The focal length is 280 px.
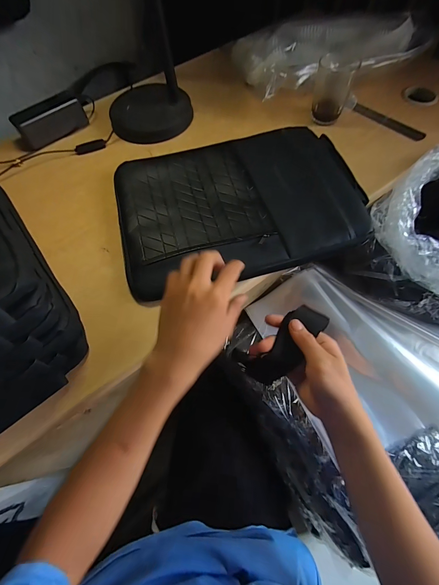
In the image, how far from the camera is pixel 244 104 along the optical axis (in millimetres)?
571

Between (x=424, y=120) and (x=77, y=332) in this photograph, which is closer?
(x=77, y=332)

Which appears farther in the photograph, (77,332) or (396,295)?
(396,295)

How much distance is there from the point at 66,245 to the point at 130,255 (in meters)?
0.119

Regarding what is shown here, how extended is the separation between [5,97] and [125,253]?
3.147ft

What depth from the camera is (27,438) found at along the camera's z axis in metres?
0.326

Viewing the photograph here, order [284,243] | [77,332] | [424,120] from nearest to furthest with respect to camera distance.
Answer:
[77,332], [284,243], [424,120]

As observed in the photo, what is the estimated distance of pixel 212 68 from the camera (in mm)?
660

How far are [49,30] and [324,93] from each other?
930 mm

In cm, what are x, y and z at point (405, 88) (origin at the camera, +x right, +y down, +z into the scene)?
(39.2, -43.0, 58.0)

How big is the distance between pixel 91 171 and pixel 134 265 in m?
0.258

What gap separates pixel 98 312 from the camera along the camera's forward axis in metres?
0.381

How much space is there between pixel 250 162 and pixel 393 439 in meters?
0.496

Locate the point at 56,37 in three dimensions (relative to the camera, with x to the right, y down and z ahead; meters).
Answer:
(-0.524, -0.823, 0.890)

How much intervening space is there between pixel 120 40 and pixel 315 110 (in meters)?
0.946

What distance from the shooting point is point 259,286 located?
1.688 ft

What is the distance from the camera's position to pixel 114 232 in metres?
0.446

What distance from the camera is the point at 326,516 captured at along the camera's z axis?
0.490 m

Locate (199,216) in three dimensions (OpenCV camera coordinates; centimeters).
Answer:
(-3.1, -11.8, 42.9)

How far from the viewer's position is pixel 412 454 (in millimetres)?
414

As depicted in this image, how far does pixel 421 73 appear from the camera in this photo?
0.600 metres

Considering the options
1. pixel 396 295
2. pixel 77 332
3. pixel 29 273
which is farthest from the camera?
pixel 396 295
